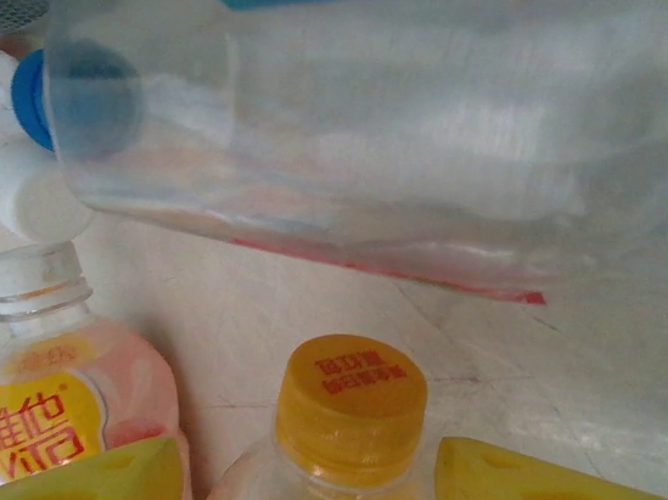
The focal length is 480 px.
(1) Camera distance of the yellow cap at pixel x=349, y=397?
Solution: Depth: 0.085 m.
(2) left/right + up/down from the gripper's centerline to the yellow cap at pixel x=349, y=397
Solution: 0.007 m right and 0.016 m up to line up with the yellow cap at pixel x=349, y=397.
